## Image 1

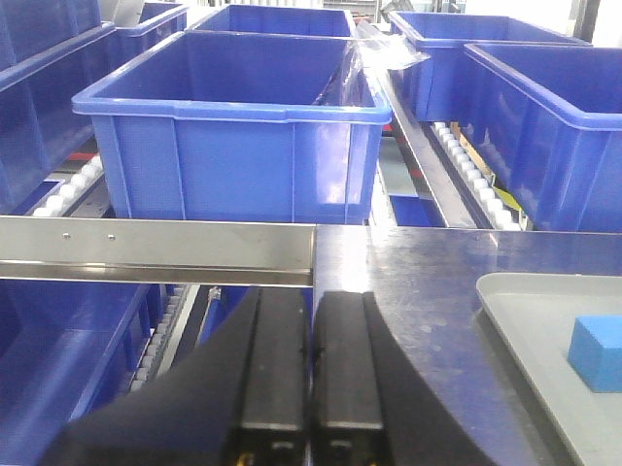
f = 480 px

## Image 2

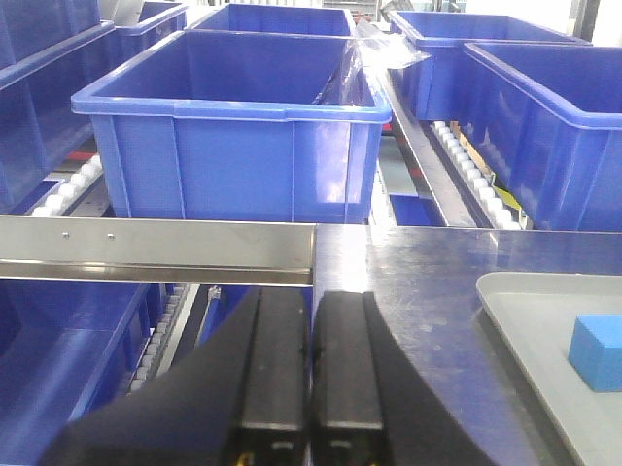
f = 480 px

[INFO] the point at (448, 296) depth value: 42 cm
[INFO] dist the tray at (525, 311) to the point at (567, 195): 25 cm
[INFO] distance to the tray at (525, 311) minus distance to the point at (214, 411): 32 cm
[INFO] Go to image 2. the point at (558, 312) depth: 39 cm
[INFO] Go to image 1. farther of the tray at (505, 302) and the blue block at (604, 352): the tray
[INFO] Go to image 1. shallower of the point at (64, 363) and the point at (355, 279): the point at (355, 279)
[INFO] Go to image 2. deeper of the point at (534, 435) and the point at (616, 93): the point at (616, 93)
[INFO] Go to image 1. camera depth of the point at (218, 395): 7 cm
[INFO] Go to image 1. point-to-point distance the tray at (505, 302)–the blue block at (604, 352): 11 cm
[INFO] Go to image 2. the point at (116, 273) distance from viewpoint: 62 cm
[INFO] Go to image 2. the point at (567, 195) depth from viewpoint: 57 cm
